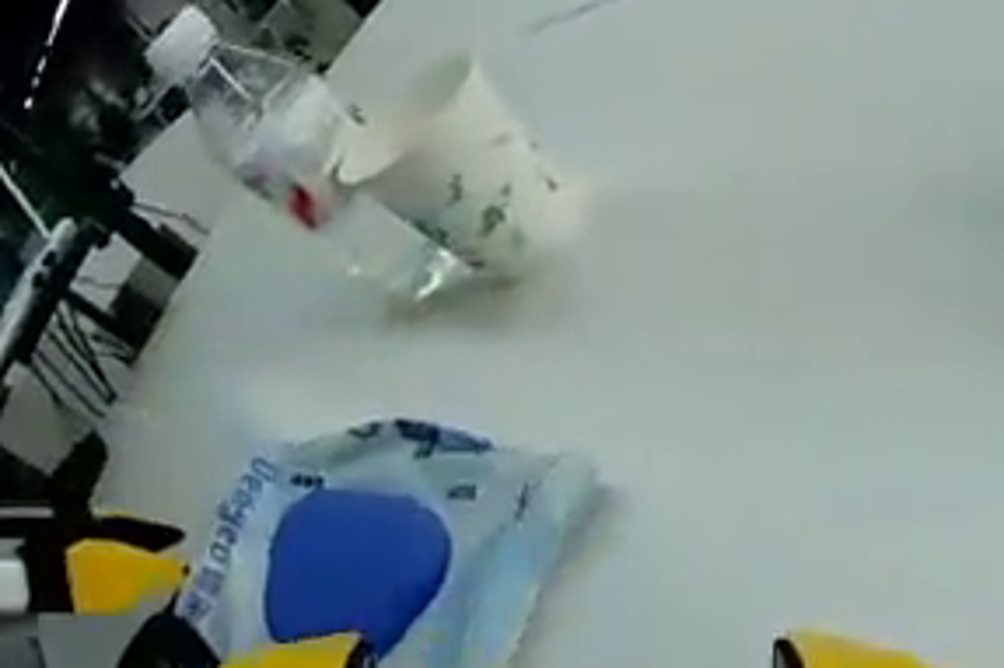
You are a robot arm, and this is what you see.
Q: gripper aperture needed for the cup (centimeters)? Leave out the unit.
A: 5.9
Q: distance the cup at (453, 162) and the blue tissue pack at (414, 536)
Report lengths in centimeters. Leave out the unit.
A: 13.4
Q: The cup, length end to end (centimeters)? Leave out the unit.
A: 8.8
